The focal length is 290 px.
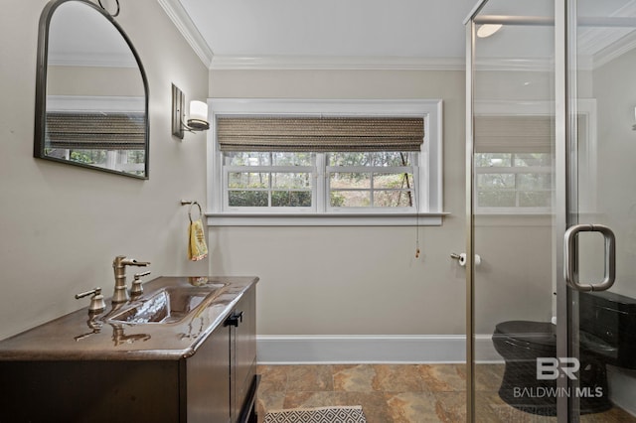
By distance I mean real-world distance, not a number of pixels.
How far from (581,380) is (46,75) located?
196 cm

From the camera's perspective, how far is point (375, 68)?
7.56ft

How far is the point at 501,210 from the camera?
1292 mm

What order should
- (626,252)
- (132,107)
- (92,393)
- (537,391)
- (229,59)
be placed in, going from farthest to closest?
(229,59)
(132,107)
(537,391)
(626,252)
(92,393)

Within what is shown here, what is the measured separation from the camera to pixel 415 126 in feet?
7.57

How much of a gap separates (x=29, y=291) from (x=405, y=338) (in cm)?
225

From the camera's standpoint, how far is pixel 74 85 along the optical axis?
1.02 meters

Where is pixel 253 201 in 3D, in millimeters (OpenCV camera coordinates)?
(-527, -86, 2375)

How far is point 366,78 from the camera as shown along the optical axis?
231 cm

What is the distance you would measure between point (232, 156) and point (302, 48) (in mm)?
1001

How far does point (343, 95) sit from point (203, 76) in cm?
109

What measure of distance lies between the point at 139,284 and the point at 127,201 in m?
0.39

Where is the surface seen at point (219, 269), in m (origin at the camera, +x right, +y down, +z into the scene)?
(-0.78, 0.46, 2.29)

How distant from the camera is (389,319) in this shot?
2.31 metres

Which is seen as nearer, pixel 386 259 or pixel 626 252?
pixel 626 252

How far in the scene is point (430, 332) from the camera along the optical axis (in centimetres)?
231

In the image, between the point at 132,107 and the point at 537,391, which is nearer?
the point at 537,391

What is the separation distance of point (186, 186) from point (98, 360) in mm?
1391

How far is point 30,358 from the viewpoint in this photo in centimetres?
70

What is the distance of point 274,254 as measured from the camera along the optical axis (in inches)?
90.7

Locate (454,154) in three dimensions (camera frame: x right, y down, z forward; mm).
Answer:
(1090, -456, 2307)

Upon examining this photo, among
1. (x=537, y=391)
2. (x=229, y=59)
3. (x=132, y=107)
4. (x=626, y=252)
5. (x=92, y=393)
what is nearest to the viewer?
(x=92, y=393)

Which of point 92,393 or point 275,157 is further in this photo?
point 275,157
